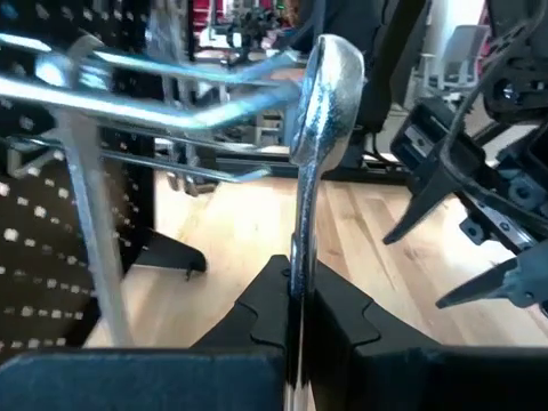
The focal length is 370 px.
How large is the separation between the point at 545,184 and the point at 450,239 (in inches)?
11.01

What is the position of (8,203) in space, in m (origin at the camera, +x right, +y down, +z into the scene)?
(-0.130, -0.001, 0.176)

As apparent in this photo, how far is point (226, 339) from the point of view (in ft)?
0.196

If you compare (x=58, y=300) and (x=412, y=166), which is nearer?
(x=58, y=300)

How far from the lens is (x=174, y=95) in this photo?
0.268 m

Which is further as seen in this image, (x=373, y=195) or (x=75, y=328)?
(x=373, y=195)

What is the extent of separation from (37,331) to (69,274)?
43mm

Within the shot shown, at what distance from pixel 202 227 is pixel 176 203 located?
3.17 inches

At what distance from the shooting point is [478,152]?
0.243 metres

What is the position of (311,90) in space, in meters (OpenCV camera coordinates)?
(0.007, -0.023, 0.075)

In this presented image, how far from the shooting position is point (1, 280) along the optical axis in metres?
0.179

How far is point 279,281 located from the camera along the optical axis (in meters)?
0.086

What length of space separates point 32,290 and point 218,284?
187 mm

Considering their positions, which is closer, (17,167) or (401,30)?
(17,167)

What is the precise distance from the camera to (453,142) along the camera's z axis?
0.242m

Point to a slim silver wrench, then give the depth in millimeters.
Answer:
[313,148], 77 millimeters

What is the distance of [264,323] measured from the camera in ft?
0.215

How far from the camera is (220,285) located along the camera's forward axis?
14.56 inches
